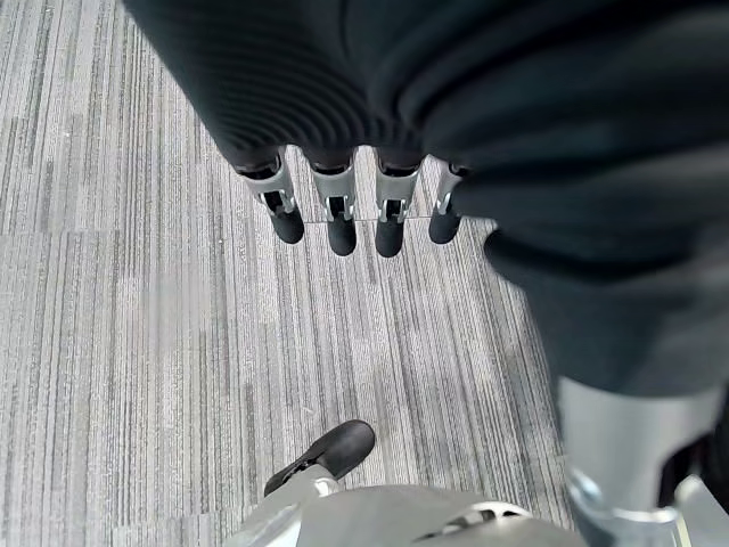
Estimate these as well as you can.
Between the point at column 638, row 354 and the point at column 276, row 466, the one more in the foreground is the point at column 638, row 354.
Seen from the camera, the point at column 548, row 389 lies at a depth of 0.636 meters.
The distance between the lens and the point at column 459, row 263 is 0.670 meters.
The camera depth at the point at column 663, row 343 is 0.080 meters.
